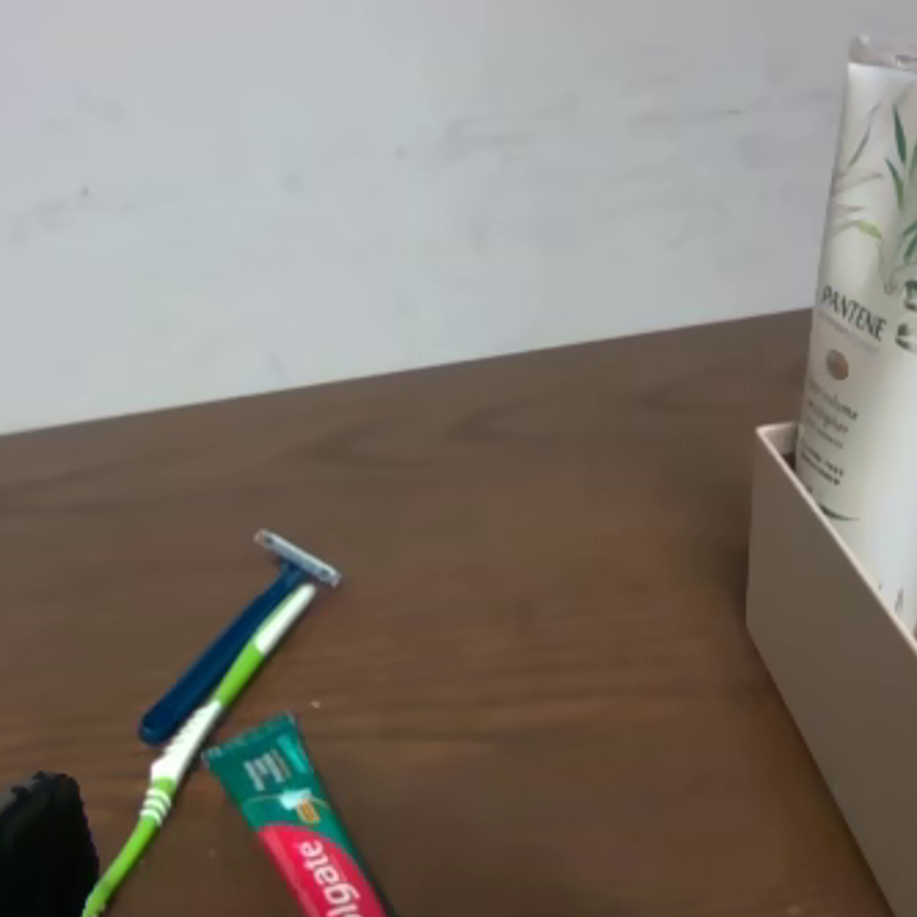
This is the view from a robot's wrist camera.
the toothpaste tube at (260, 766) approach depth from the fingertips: 169 mm
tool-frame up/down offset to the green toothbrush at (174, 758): down: 154 mm
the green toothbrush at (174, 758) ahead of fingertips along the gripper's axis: 176 mm
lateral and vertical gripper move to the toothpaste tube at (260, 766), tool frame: left: 81 mm and down: 151 mm
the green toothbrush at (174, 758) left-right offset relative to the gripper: left: 114 mm
